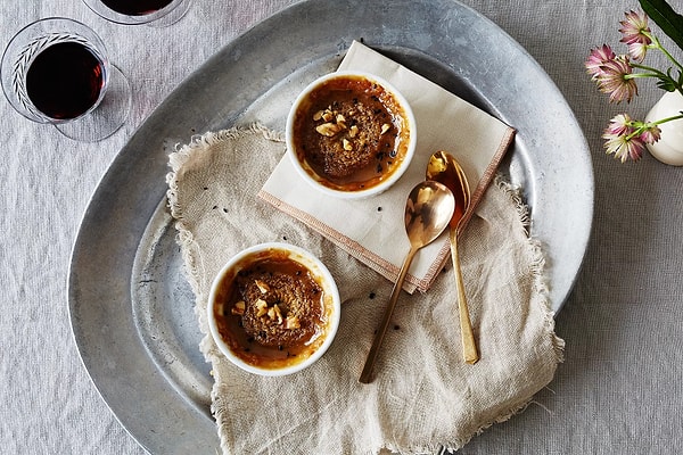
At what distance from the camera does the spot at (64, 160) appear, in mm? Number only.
841
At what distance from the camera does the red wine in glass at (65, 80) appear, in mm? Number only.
823
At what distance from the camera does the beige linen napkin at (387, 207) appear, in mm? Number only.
790
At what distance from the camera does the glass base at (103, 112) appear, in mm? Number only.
834
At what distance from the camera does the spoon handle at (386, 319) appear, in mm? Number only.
779
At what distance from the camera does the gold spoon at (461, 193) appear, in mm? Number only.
780
